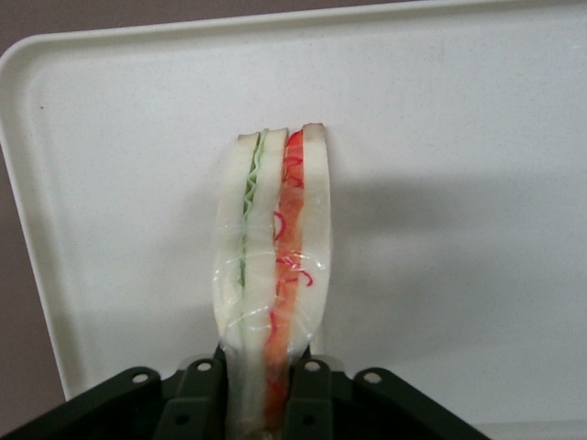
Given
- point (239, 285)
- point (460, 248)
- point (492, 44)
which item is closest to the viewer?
point (239, 285)

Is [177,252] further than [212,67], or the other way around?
[177,252]

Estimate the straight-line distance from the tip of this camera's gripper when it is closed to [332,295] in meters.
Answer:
0.059

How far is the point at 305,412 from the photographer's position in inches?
3.47

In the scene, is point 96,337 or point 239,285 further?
point 96,337

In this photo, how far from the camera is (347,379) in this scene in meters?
0.118

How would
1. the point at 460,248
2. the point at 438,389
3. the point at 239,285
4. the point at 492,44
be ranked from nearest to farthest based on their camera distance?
the point at 239,285
the point at 492,44
the point at 460,248
the point at 438,389

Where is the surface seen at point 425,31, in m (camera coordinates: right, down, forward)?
(0.065, -0.098, 0.179)

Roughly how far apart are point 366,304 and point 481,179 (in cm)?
9.6

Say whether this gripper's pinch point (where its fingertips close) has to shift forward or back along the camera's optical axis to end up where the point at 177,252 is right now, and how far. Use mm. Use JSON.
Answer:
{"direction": "forward", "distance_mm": 45}

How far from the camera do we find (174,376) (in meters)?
0.119

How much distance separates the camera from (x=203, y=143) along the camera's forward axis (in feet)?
0.636

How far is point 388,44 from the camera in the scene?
0.592 ft

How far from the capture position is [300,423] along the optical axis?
8.5cm

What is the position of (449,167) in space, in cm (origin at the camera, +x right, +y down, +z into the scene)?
(8.4, -3.1, 19.3)

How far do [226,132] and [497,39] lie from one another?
5.78 inches

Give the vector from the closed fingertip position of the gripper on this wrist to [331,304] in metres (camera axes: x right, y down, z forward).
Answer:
(0.033, -0.005, 0.049)

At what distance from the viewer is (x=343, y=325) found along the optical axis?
21.6cm

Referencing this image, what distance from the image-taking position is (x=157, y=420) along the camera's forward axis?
104mm

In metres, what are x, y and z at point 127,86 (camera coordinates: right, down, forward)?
(-0.090, -0.074, 0.188)

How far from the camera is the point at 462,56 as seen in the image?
0.181m

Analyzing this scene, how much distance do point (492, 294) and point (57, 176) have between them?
261 mm

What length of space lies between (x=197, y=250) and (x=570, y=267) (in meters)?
0.216

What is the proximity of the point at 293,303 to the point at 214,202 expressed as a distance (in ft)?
0.301

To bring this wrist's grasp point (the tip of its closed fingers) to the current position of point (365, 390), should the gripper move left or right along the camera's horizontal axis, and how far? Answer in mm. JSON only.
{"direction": "right", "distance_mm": 33}

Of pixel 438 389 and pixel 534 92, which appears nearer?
pixel 534 92

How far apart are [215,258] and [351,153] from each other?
9.4 centimetres
